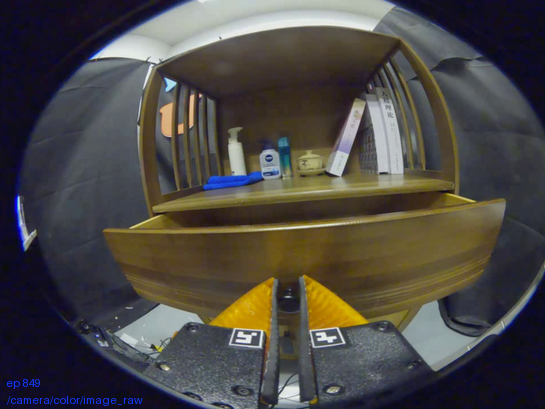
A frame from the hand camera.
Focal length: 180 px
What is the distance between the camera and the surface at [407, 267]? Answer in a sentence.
The surface at [407, 267] sits about 127 millimetres away.
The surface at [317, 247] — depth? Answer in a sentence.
It's roughly 134 millimetres from the lens.
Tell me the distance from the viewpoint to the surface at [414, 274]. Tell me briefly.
127 millimetres from the camera.
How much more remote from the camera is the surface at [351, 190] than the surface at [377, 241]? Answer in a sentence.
I'd say 107 millimetres.
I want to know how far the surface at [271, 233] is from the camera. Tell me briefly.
Maybe 136 millimetres.
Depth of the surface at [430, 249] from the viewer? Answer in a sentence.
I'd say 119 millimetres.
